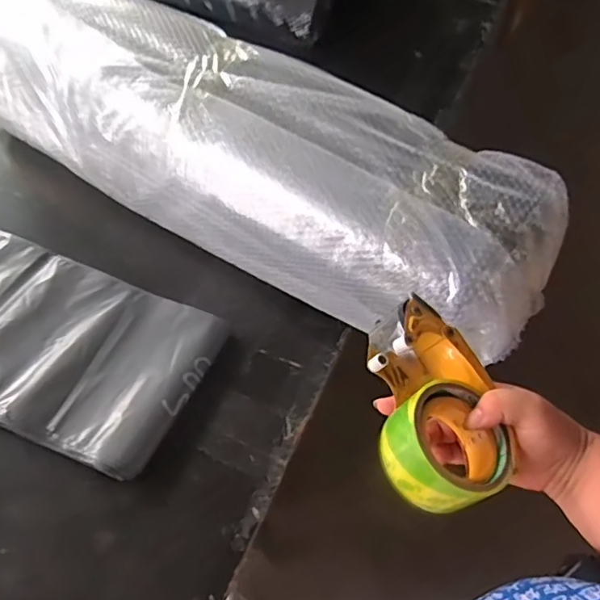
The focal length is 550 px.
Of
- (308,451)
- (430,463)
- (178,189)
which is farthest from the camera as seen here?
(308,451)

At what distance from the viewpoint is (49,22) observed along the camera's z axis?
2.409ft

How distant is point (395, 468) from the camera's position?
39.2 centimetres

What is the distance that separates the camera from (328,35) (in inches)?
44.37

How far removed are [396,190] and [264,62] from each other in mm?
249

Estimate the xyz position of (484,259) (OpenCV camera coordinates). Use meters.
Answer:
(0.175, -0.037, 0.513)

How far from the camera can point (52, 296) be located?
699mm

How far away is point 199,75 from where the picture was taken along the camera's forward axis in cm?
67.4

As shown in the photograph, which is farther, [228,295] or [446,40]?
[446,40]

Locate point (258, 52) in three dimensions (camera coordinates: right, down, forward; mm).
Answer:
(-49, -295, 691)

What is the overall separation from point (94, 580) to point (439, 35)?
45.16 inches

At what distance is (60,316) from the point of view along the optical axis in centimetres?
68.6

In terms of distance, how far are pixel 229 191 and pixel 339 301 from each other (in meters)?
0.177

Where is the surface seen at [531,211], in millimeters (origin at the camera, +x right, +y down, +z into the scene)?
(236, -88, 552)

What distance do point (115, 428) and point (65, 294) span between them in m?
0.209

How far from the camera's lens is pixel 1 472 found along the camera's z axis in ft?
1.889

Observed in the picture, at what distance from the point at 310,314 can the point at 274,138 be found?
0.217 metres

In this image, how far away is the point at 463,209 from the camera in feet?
1.804

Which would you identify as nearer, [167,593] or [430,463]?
[430,463]

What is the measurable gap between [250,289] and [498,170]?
33.4 centimetres

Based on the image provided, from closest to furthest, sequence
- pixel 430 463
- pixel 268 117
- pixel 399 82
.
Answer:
pixel 430 463, pixel 268 117, pixel 399 82

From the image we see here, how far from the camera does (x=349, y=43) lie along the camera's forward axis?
1.124 metres

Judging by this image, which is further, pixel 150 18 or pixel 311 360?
pixel 150 18
